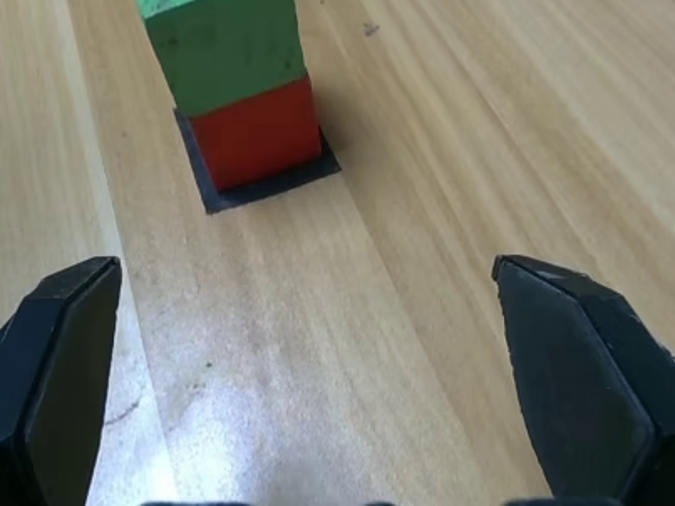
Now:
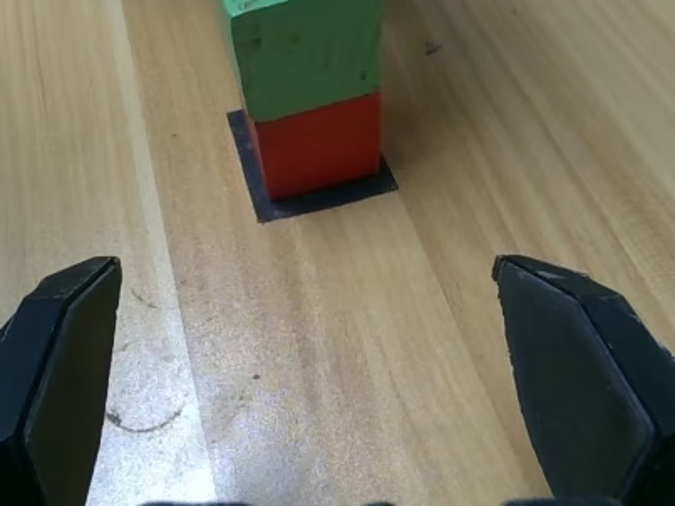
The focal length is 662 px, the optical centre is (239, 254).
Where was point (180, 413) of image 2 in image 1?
[137, 404]
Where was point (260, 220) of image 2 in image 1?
[208, 211]
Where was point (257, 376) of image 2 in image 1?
[209, 364]
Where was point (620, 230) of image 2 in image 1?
[556, 193]
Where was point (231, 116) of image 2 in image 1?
[178, 111]
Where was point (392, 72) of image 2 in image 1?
[333, 55]
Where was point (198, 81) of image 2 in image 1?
[145, 79]
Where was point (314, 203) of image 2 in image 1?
[259, 191]
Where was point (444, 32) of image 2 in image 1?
[383, 11]
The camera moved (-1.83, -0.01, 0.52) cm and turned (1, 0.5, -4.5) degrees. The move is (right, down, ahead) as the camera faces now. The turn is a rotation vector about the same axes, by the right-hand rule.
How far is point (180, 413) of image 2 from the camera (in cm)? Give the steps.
Same point in image 1: (137, 404)
Lens distortion: small
Corrected for the turn = (137, 404) rotated by (-1, -0.5, 4.5) degrees = (119, 408)
Parallax in x = 119 - 180 = -61 px
Pixels from centre = 119 - 239 = -120 px
Depth = (focal length * move right - pixels from centre * move ahead) / parallax = (662 * (-1.83) - (-120) * 0.52) / (-61) = (-1211.46 - (-62.4)) / (-61) = -1149.06 / (-61) = 18.8 cm
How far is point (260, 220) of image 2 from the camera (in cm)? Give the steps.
Same point in image 1: (208, 211)
Lens distortion: small
Corrected for the turn = (208, 211) rotated by (-1, -0.5, 4.5) degrees = (205, 220)
Parallax in x = 205 - 260 = -55 px
Pixels from centre = 205 - 239 = -34 px
Depth = (focal length * move right - pixels from centre * move ahead) / parallax = (662 * (-1.83) - (-34) * 0.52) / (-55) = (-1211.46 - (-17.68)) / (-55) = -1193.78 / (-55) = 21.7 cm
